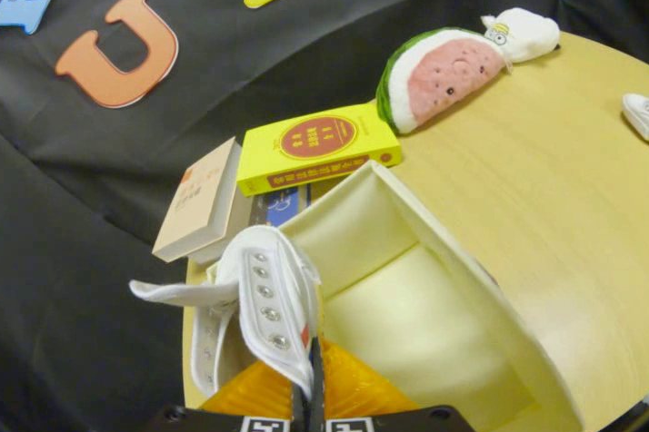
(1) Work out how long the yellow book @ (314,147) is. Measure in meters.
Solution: About 0.262 m.
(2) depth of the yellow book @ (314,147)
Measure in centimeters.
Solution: About 46.1 cm.
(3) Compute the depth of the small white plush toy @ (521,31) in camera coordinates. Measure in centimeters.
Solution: About 36.3 cm.
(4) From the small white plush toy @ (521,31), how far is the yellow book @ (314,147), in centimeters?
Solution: About 52.6 cm.
